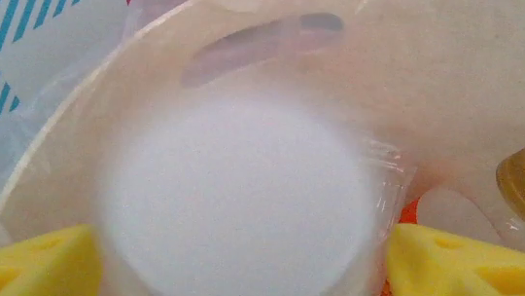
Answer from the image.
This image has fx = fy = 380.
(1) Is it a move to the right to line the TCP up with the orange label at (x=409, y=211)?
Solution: yes
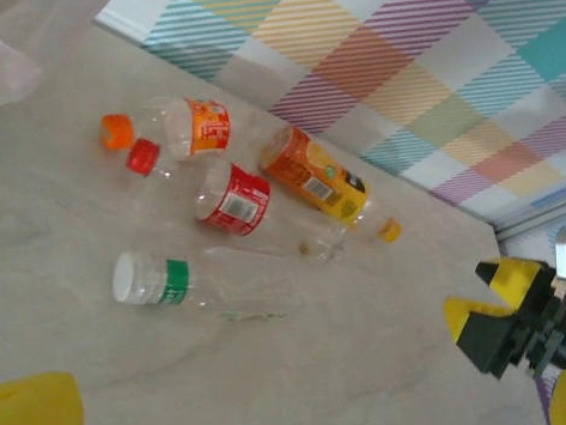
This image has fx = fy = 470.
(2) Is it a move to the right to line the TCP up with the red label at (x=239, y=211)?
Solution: no
